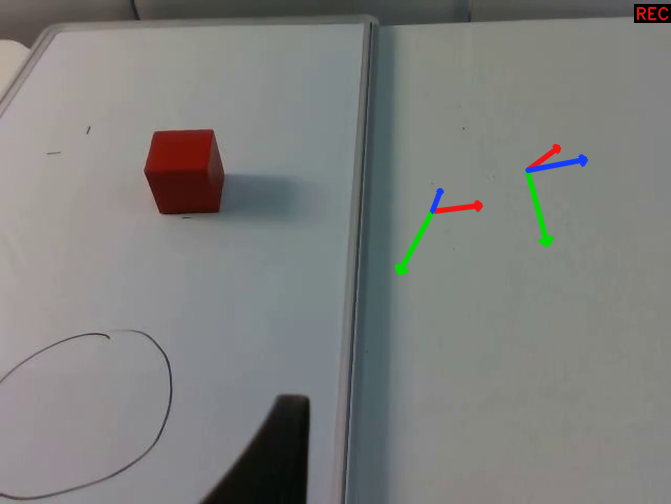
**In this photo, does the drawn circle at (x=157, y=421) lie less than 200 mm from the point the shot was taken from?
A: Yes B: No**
B

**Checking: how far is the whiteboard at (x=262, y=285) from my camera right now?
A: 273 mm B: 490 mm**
B

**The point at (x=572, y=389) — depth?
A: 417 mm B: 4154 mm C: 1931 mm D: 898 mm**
A

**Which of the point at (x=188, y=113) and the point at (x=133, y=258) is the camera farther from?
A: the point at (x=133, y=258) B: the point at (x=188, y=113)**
B

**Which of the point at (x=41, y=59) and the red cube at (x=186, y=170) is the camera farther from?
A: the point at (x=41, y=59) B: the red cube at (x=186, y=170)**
A

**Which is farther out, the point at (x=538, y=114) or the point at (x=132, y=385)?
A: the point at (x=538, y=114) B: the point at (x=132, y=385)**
A

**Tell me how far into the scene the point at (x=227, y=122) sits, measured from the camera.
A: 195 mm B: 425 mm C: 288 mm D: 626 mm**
D

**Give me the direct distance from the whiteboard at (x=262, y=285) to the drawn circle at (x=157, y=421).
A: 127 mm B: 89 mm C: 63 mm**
A

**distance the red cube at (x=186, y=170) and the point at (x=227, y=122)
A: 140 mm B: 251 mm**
A

